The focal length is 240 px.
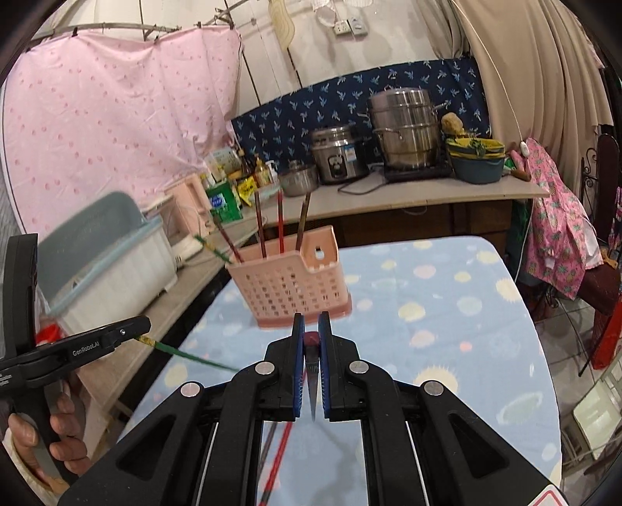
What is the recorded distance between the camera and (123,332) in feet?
0.509

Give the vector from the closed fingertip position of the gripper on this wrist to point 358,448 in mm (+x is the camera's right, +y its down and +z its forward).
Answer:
(52, 181, 85)

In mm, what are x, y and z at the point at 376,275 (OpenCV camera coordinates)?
(133, 28, 489)

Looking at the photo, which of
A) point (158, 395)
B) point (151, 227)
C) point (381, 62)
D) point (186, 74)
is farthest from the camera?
point (381, 62)

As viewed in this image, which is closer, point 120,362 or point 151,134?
point 120,362

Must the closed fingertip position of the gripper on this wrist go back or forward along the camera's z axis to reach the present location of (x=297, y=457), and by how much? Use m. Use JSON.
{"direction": "forward", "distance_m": 0.092}

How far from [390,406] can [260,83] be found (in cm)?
160.8

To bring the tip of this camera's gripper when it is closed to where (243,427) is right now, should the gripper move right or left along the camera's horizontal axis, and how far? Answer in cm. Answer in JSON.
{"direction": "left", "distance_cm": 1.9}

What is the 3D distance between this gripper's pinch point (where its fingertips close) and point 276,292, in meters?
0.278

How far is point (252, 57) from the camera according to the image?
3.461 ft

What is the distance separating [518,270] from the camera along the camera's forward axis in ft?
2.397

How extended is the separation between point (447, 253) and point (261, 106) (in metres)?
1.249

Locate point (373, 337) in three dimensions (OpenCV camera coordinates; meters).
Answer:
(0.094, 0.118, 0.354)

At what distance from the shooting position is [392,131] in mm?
767

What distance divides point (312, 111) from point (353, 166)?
0.442 metres

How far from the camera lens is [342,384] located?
0.073 meters

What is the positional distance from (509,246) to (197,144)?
158.7cm

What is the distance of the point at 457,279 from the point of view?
0.395 meters

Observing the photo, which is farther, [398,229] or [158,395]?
[398,229]

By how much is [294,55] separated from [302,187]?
0.863 metres

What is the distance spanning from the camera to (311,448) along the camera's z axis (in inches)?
9.04

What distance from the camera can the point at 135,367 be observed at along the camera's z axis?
1.150ft

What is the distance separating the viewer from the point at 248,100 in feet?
4.033

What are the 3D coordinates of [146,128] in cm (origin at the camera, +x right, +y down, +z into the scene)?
(-68.7, -54.8, 70.4)

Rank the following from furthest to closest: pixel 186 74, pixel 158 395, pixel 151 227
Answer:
pixel 186 74 → pixel 151 227 → pixel 158 395

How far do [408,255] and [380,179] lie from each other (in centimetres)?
57.9
